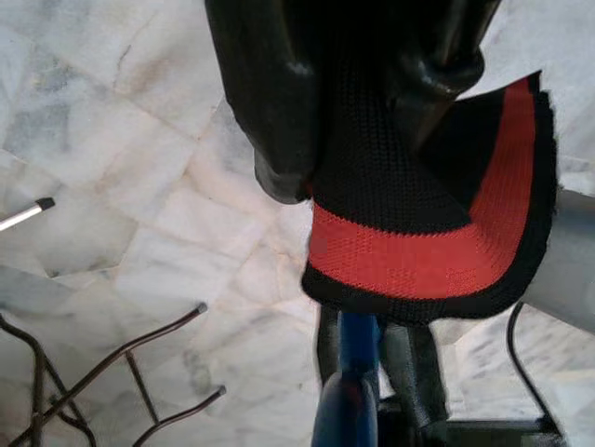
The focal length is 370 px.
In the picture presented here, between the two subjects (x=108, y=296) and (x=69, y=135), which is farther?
(x=108, y=296)

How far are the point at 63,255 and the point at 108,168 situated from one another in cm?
29.9

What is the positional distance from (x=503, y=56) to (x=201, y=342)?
1.087 meters

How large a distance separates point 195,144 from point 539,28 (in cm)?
73.5

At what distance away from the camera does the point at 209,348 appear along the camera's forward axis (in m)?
1.166

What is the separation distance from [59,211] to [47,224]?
0.054 metres

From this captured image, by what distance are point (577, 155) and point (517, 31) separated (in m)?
0.347

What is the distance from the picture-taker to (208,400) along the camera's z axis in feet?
4.066

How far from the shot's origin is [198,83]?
74.0cm

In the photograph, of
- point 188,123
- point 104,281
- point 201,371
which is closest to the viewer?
point 188,123

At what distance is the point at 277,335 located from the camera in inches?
45.19

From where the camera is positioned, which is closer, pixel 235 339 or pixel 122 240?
pixel 122 240

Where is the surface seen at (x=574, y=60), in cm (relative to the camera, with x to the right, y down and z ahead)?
(56.5, -34.9, 73.9)

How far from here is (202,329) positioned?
1116 mm

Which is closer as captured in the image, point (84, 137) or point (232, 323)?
point (84, 137)

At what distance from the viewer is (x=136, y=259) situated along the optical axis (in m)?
0.966

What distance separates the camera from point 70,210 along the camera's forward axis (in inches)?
34.82

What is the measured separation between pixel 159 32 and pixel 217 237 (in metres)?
0.472

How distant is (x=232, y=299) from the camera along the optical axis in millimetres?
1055

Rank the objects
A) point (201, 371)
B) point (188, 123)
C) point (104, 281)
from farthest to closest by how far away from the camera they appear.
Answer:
point (201, 371)
point (104, 281)
point (188, 123)

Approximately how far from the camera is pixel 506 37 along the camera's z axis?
711 mm

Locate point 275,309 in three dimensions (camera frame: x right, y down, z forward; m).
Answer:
(-0.065, 0.231, 1.086)

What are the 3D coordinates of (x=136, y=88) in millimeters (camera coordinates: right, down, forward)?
(-330, -293, 741)
